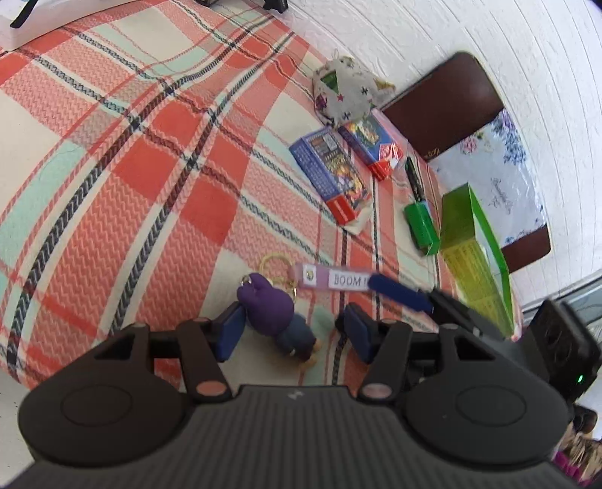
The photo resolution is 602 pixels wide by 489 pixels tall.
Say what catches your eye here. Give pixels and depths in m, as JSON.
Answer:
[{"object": "patterned pouch", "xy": [344, 90], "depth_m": 0.282}, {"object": "purple figure keychain", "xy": [272, 312], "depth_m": 0.131}, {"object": "black marker", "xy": [414, 179], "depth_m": 0.421}, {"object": "large green box", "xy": [476, 248], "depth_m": 0.365}, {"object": "small green box", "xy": [421, 225], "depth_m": 0.333}]

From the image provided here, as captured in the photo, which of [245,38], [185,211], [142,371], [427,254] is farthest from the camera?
[427,254]

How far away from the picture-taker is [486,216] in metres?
0.675

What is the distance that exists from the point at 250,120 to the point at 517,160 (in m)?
0.673

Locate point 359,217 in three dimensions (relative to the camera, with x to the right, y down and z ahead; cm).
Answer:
(6.0, -2.2, 25.1)

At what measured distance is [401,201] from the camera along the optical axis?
1.224 ft

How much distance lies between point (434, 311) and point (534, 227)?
0.814 meters

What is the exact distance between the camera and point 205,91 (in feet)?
0.661

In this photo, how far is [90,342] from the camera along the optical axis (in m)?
0.097

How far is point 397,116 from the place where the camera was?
1.740ft

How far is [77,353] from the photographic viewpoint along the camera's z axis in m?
0.091

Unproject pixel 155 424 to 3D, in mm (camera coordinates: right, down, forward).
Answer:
(-29, 39, 45)

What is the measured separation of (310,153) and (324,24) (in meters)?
0.386

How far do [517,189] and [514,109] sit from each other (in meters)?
0.238

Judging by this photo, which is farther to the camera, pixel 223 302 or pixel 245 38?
pixel 245 38

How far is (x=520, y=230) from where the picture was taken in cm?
68.6

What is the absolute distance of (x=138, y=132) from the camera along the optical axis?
0.147m

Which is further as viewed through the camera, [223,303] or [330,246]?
[330,246]
